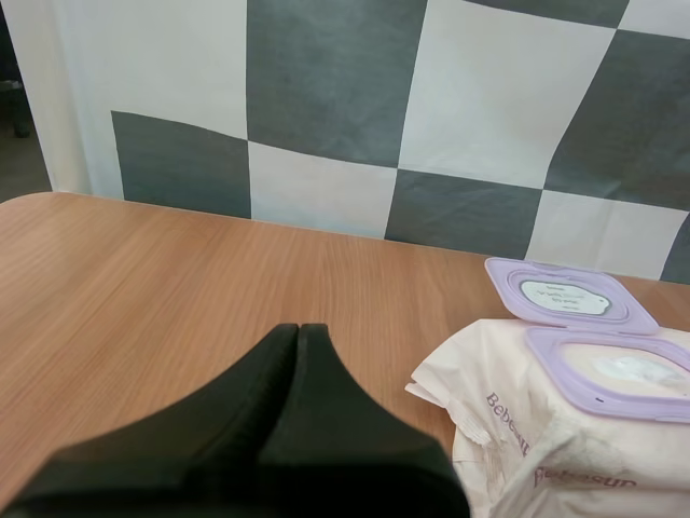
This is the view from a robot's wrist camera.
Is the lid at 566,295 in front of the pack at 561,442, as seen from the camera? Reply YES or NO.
NO

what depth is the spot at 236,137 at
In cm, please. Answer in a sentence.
The z-distance from the camera to the spot at 236,137 is 42.6 cm.

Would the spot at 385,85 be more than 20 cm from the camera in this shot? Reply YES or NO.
YES

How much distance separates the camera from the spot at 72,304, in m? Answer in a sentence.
The estimated depth of the spot at 72,304 from the camera is 0.313 m.

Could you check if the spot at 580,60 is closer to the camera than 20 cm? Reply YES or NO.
NO

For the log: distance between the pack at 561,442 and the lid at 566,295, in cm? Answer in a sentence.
In the real scene, the pack at 561,442 and the lid at 566,295 are separated by 13.6 cm, point to point.

